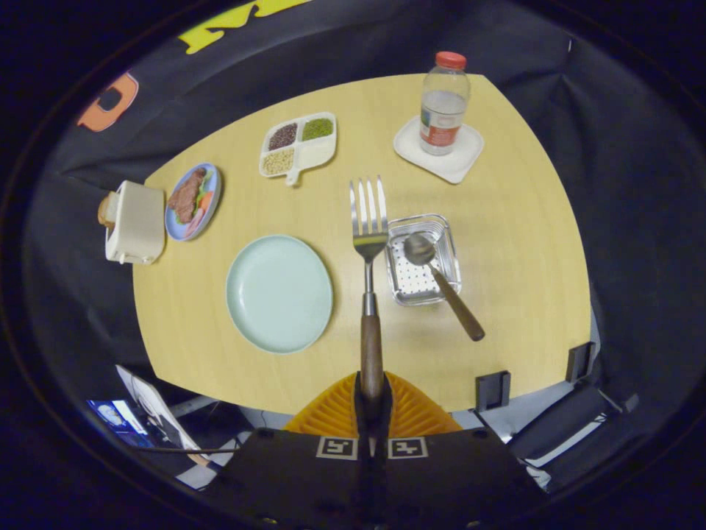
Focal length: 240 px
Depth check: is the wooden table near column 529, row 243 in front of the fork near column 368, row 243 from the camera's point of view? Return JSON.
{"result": false}
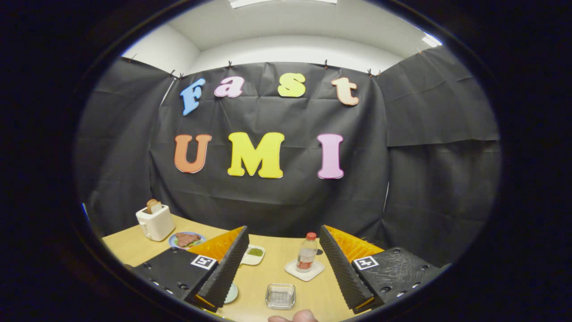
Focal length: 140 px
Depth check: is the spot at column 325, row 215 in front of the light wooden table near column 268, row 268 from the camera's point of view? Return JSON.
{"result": false}
